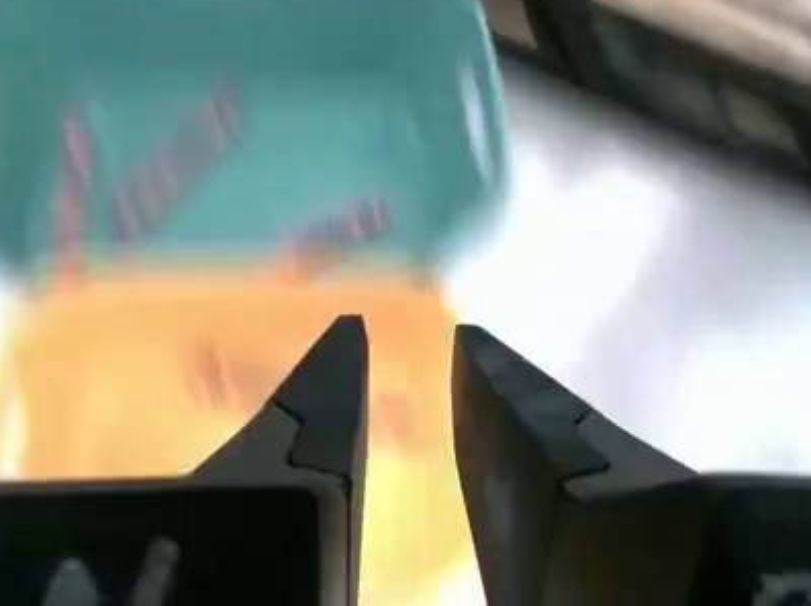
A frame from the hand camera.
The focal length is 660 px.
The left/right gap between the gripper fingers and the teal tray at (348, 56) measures 0.011 m to the left.
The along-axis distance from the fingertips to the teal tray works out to 0.226 m.
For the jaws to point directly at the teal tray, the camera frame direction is up.
